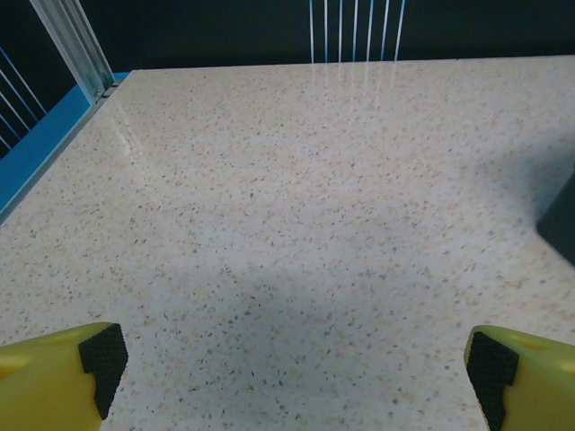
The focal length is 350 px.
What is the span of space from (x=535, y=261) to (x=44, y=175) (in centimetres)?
43.9

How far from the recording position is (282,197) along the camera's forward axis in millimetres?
299

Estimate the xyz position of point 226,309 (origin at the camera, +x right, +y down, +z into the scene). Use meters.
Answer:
(-0.040, 0.063, 0.234)

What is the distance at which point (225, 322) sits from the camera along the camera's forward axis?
0.23 meters

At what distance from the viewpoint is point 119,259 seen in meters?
0.27

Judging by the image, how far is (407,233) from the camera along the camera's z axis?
0.26m

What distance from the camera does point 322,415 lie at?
7.35 inches

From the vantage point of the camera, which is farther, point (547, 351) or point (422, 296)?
point (422, 296)

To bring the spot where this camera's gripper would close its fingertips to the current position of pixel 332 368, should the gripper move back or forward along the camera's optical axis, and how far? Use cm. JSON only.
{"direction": "forward", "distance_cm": 10.9}

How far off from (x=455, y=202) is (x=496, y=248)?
0.05 metres

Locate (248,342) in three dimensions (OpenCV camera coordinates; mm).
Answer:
(-24, 79, 217)

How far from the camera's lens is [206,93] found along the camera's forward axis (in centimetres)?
43.5

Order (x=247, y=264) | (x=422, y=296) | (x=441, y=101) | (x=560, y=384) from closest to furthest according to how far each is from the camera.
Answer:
(x=560, y=384) → (x=422, y=296) → (x=247, y=264) → (x=441, y=101)

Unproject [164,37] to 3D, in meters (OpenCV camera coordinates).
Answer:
(-0.171, -0.248, 0.483)

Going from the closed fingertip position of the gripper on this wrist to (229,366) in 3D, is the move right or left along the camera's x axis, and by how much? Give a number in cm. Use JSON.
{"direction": "left", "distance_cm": 3.6}

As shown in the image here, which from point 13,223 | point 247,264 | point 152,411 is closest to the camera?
point 152,411

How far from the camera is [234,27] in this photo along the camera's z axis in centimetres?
46.3

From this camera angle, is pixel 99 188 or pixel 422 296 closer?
pixel 422 296

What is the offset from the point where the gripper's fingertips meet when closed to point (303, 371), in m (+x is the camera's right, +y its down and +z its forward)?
(0.008, 0.057, 0.110)

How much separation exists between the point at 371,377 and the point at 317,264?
0.08 m

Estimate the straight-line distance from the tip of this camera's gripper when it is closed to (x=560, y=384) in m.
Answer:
0.06

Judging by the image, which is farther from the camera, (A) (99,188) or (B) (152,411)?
(A) (99,188)

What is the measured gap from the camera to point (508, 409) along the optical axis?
76 mm

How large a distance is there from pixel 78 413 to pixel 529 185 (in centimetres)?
32.7

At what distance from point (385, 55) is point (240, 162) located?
0.892 feet

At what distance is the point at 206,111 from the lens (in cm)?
40.5

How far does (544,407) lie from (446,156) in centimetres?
28.2
